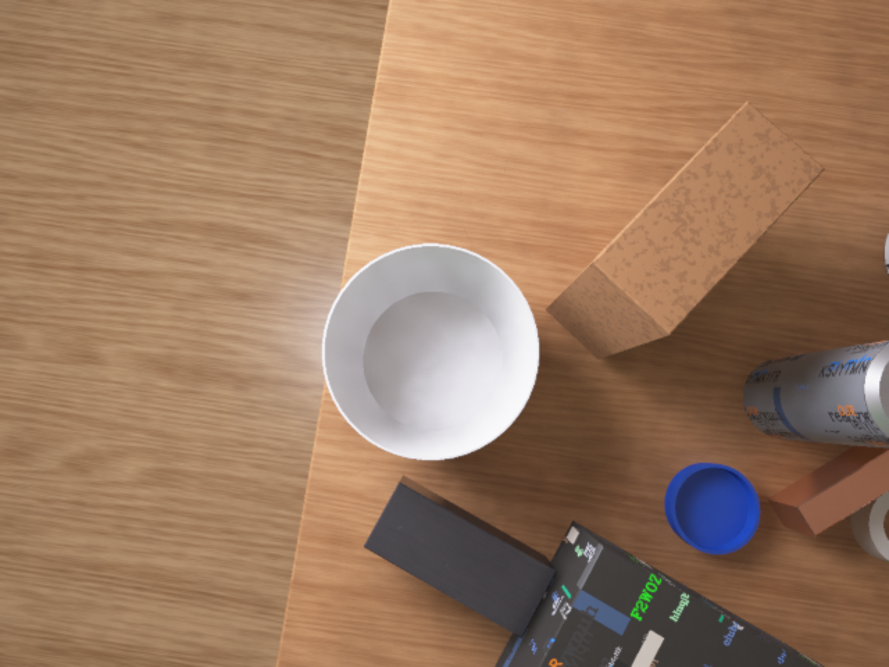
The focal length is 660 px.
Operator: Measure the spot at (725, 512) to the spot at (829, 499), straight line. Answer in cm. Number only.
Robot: 6
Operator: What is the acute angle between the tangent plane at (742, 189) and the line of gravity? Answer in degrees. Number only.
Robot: 90
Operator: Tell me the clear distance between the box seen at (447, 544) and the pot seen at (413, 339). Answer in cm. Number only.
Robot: 2
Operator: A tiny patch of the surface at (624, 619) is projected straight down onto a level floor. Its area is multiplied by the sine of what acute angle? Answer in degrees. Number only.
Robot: 90
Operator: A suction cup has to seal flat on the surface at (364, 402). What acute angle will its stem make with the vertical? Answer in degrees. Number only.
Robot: 75
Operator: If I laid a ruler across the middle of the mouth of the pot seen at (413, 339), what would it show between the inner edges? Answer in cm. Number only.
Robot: 12
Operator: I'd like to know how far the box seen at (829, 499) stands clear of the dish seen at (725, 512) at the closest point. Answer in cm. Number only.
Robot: 1
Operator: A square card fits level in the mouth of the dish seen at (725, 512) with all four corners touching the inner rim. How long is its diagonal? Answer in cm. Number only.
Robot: 5
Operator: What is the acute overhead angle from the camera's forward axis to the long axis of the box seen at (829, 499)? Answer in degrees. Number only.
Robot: 60
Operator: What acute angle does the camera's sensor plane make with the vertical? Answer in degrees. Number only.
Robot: 83
